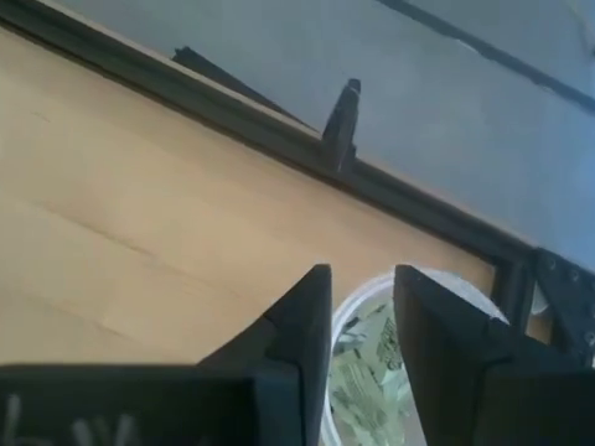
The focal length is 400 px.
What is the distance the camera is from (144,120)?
0.944 feet

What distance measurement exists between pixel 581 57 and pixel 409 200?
74.13 inches

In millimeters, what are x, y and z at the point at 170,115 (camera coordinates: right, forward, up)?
(-90, 293, 77)

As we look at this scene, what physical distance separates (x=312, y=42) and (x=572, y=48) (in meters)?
1.158

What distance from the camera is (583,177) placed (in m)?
1.414

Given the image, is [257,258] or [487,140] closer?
[257,258]

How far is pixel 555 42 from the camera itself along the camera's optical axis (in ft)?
5.318

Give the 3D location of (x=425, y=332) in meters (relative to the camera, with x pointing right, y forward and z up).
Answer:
(0.025, 0.078, -0.022)

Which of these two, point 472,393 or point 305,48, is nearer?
point 472,393

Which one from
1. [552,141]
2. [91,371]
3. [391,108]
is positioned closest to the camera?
[91,371]

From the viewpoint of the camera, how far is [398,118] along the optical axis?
1.333 meters

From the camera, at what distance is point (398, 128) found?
132.0 cm

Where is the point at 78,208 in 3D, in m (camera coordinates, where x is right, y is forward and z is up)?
(-0.138, 0.261, 0.009)

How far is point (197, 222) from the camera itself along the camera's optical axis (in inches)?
10.68

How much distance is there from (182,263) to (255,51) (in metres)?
1.196

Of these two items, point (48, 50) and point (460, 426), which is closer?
point (460, 426)

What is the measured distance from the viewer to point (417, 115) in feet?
4.436

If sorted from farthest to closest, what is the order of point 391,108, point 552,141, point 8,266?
point 552,141, point 391,108, point 8,266

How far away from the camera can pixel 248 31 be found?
4.338ft

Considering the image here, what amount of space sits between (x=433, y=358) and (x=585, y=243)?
5.176 feet

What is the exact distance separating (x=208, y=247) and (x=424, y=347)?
20.6 centimetres

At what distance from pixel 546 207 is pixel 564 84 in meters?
0.592

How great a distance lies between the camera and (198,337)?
24.9 cm
